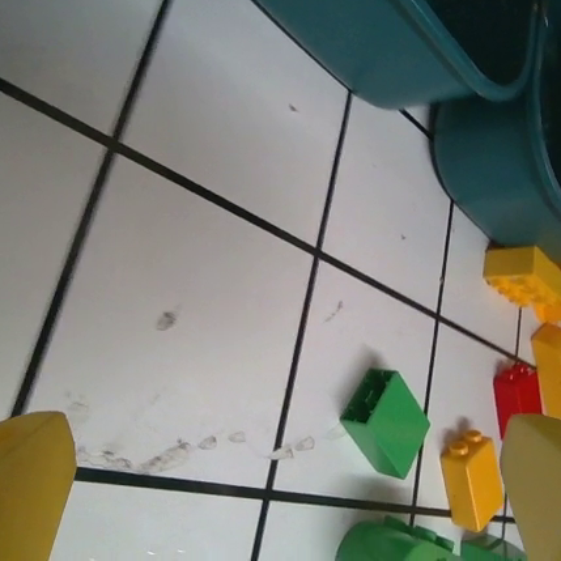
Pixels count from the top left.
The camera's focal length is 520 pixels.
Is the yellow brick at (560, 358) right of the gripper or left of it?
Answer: right
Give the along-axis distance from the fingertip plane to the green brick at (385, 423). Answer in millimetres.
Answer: 100
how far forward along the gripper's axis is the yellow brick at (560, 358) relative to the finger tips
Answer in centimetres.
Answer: 21.7
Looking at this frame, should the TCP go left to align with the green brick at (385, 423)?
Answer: nope
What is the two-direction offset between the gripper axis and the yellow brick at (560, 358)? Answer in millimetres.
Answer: 191 to the right / 153 down
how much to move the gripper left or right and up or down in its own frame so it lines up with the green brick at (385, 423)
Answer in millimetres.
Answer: 44 to the right / 96 down
